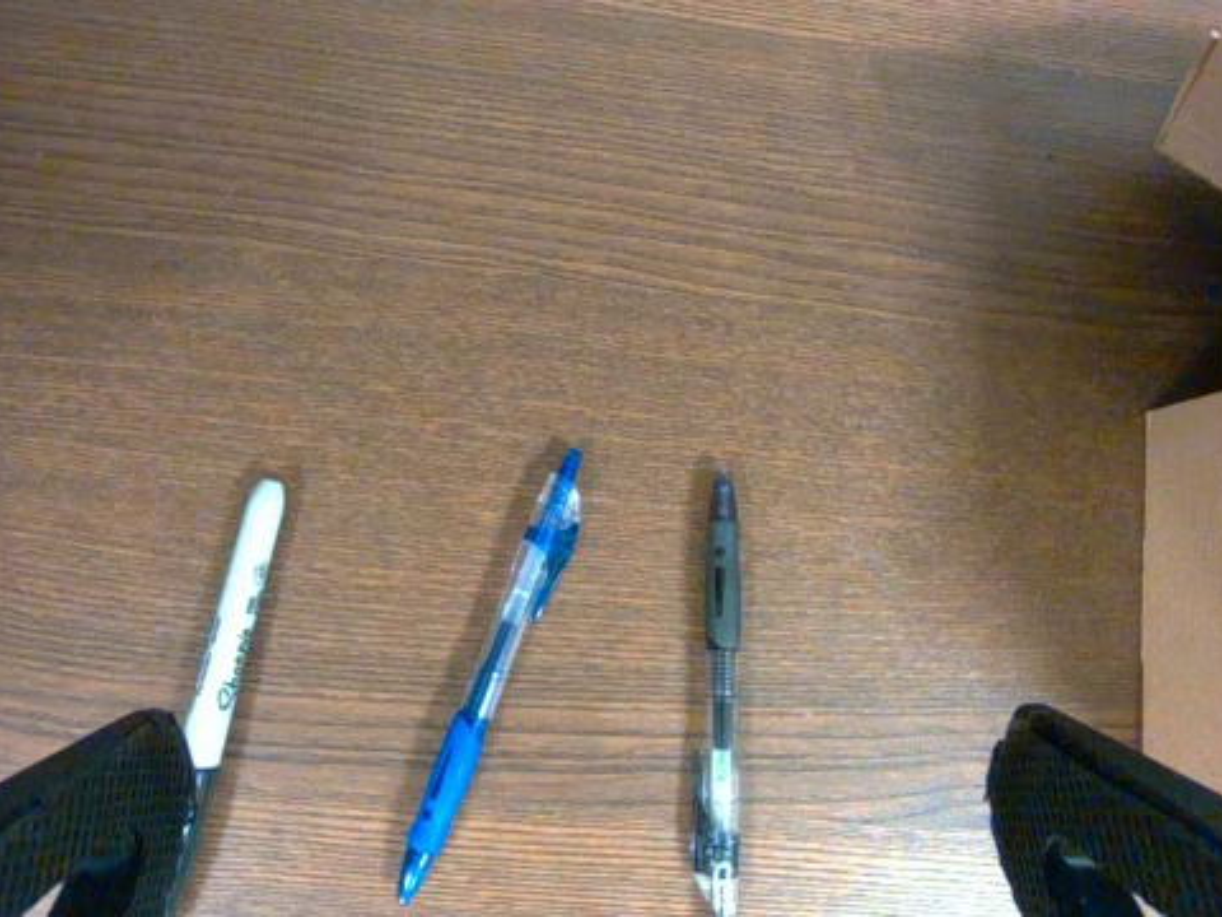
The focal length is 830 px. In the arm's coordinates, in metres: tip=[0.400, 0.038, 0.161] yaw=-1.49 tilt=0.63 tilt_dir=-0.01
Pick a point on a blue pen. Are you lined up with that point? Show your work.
Blue pen: at (556, 523)
Spot straight below the gripper: (564, 656)
Gap right in the picture ≈ -0.004 m
Gap up in the picture ≈ 0.041 m
Picture right, in the arm's axes = (cos(yaw), sin(yaw)) = (cos(-1.49), sin(-1.49)) = (0.081, -0.997)
Picture up, in the arm's axes = (-sin(yaw), cos(yaw)) = (0.997, 0.081)
Move = gap right × picture right + gap up × picture up = -0.004 × (0.081, -0.997) + 0.041 × (0.997, 0.081) = (0.041, 0.007) m
Target = tip + move = (0.400, 0.038) + (0.041, 0.007) = (0.441, 0.045) m
Distance to move = √(0.041² + 0.007²) = 0.042 m
Lined up (within 0.02 m)? 0.042 ≥ 0.02, so no
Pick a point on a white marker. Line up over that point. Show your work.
White marker: at (210, 714)
Spot straight below the gripper: (564, 656)
Gap right in the picture ≈ -0.104 m
Gap up in the picture ≈ -0.017 m
Picture right, in the arm's axes = (cos(yaw), sin(yaw)) = (cos(-1.49), sin(-1.49)) = (0.081, -0.997)
Picture up, in the arm's axes = (-sin(yaw), cos(yaw)) = (0.997, 0.081)
Move = gap right × picture right + gap up × picture up = -0.104 × (0.081, -0.997) + (-0.017) × (0.997, 0.081) = (-0.025, 0.102) m
Target = tip + move = (0.400, 0.038) + (-0.025, 0.102) = (0.375, 0.140) m
Distance to move = √((-0.025)² + 0.102²) = 0.105 m
Lined up to begin with (within 0.02 m)? 0.105 ≥ 0.02, so no
